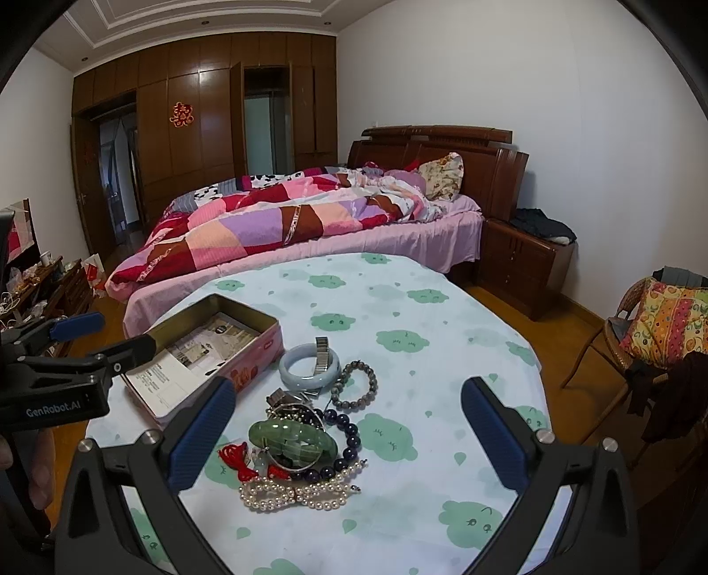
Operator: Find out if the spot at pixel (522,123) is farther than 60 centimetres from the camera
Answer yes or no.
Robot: yes
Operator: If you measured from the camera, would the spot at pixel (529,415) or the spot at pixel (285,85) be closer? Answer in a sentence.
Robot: Weighing the spot at pixel (529,415) against the spot at pixel (285,85) for camera distance, the nearer is the spot at pixel (529,415).
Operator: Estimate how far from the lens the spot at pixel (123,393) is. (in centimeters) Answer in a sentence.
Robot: The camera sees the spot at pixel (123,393) at a depth of 25.1 centimetres.
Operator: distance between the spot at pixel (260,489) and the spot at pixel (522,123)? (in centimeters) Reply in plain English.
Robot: Straight-line distance, the spot at pixel (260,489) to the spot at pixel (522,123): 213.9 centimetres.
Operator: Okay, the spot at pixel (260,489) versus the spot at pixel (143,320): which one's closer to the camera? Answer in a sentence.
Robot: From the camera's viewpoint, the closer of the spot at pixel (260,489) and the spot at pixel (143,320) is the spot at pixel (260,489).
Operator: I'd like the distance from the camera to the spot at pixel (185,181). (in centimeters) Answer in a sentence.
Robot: In this image, the depth of the spot at pixel (185,181) is roughly 263.3 centimetres.
